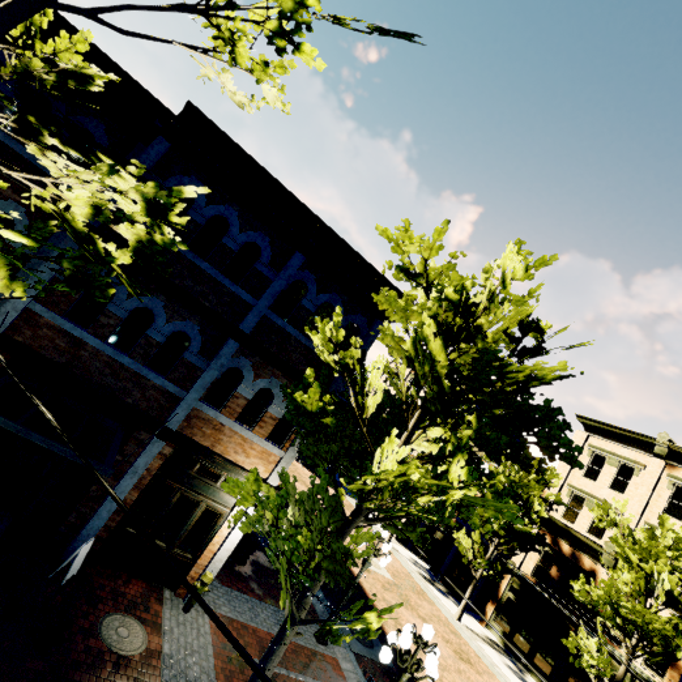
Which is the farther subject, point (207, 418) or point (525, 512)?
point (525, 512)

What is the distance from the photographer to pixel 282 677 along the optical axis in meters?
10.7

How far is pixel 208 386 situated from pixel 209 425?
104 cm

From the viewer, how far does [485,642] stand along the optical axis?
23.8 m

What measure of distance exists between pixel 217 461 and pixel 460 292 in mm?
7448

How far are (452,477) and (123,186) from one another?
758cm

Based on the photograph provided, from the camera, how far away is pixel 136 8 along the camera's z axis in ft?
20.2

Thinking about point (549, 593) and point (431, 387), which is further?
point (549, 593)

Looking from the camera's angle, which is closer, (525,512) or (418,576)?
(525,512)

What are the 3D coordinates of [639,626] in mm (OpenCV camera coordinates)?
(12111, 11500, 16784)

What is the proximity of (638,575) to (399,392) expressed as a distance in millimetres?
16916

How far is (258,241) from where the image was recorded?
1063 centimetres

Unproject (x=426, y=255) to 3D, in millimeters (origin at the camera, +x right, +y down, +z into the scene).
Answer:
(1444, -1447, 6846)

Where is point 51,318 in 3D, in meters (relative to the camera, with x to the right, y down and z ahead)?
(-6.15, -0.52, 9.33)

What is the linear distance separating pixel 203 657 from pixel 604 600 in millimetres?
16511

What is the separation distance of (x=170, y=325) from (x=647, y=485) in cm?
2685

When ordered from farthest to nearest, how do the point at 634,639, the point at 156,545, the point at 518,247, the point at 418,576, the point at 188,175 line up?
1. the point at 418,576
2. the point at 634,639
3. the point at 188,175
4. the point at 518,247
5. the point at 156,545

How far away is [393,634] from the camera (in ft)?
27.7

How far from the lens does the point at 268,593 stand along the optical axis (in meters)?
14.0

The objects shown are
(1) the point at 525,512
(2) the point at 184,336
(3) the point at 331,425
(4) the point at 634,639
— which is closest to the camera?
(3) the point at 331,425

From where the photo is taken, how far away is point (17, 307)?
9.04 m

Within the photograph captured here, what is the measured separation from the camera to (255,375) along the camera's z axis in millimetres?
11046

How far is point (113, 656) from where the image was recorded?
8.36 m
